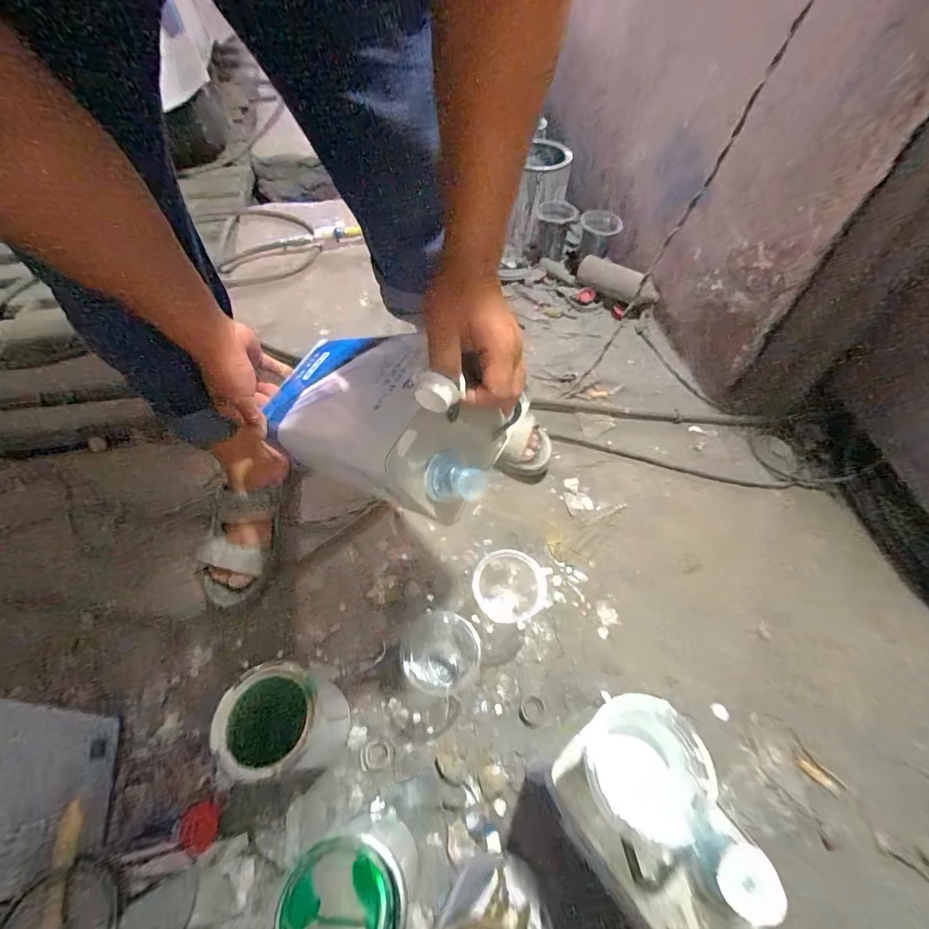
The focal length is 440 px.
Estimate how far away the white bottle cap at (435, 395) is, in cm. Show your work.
Edge pixels: (417, 381), (459, 402)
Actual size ≈ 3.6 cm
Apparent size = √((459 − 417)² + (402 − 381)²) = 47 px
Distance = focal length × actual size ÷ apparent size = 440 × 3.6 ÷ 47 = 33.7 cm
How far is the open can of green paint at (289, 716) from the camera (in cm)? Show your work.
Edge pixels: (211, 723), (351, 723)
Actual size ≈ 15.9 cm
Apparent size = 351 − 211 = 140 px
Distance = focal length × actual size ÷ apparent size = 440 × 15.9 ÷ 140 = 50.0 cm
